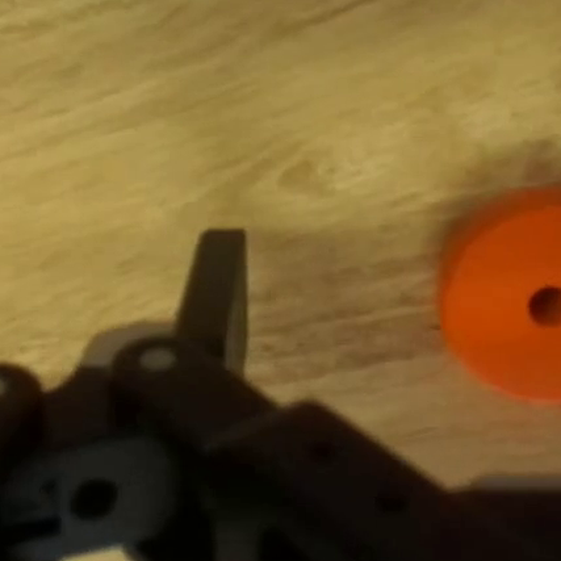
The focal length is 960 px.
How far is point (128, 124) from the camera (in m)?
0.169
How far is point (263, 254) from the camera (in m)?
0.173
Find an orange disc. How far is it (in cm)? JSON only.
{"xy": [551, 298], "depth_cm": 16.7}
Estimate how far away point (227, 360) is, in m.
0.127
